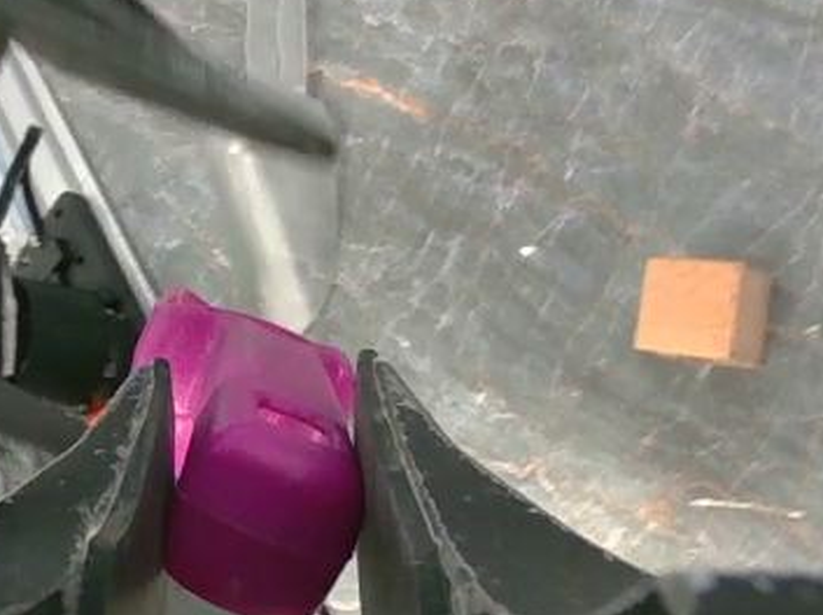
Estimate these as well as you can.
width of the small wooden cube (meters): 0.037
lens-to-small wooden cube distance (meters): 0.304
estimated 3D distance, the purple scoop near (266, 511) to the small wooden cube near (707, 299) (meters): 0.227
